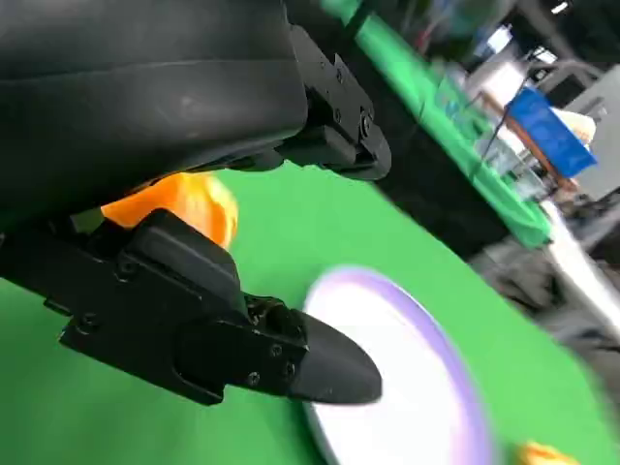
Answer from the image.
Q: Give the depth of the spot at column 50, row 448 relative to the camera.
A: It's about 14.5cm away.
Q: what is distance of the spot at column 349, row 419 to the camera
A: Roughly 25.5cm from the viewpoint.
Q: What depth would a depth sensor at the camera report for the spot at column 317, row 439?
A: Around 21.9cm.
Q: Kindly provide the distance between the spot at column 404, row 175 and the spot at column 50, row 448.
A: It comes to 81.8cm.
